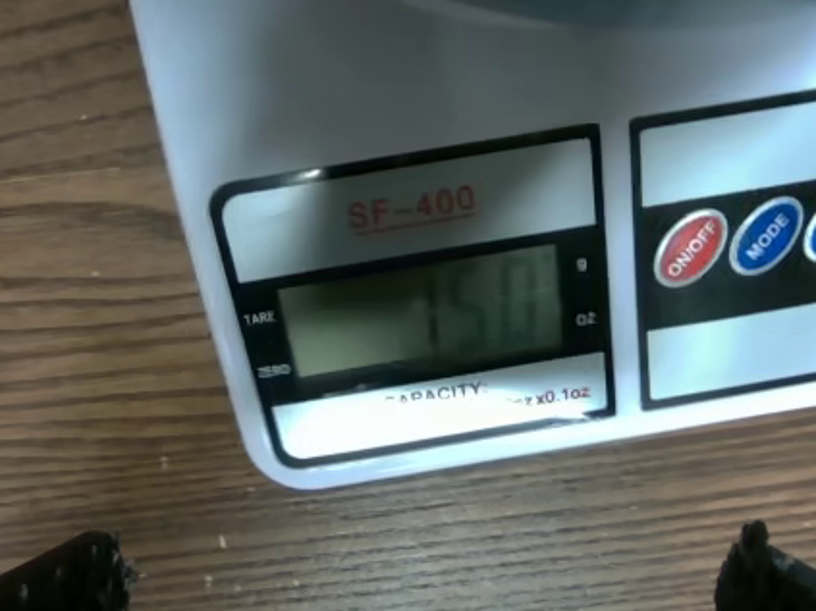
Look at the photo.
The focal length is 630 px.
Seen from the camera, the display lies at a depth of 4.6 inches.
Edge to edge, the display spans 0.7 inches.
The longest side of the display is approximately 2.0 inches.
